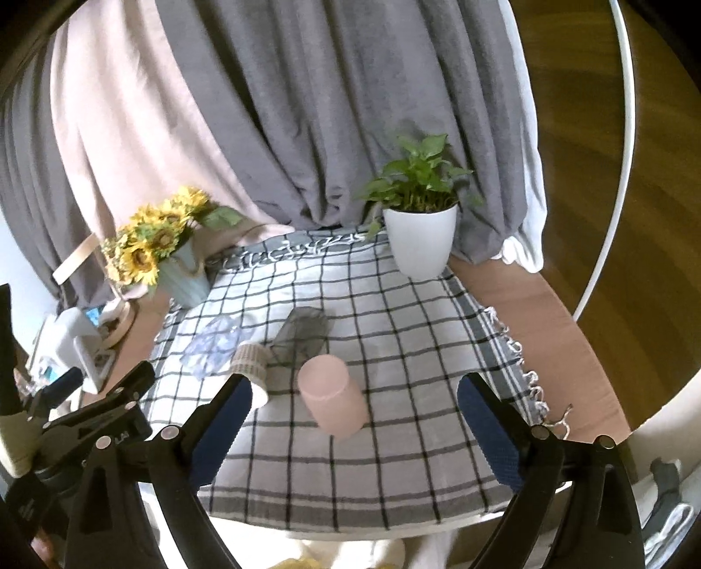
**What distance separates the spot at <292, 265> from the camera? In cm, please. No need to be exact. Tell me briefly.**
It's roughly 64 cm from the lens.

**Give the depth of the spot at <260, 374> relative to the camera. In cm, please. No need to be exact. Tell me briefly.**
Close to 36 cm.

**What's the camera depth reading for the spot at <220, 371>? In cm, please. No need to be exact. Tell me briefly.**
43 cm.

**How far is the spot at <476, 366> from me, looking through this camera? In cm, please. No need to be exact. Tell me briefly.**
36 cm from the camera.

**the spot at <158, 201> or the spot at <439, 500> nearer to camera
Tell me briefly.**
The spot at <439, 500>, by the look of it.

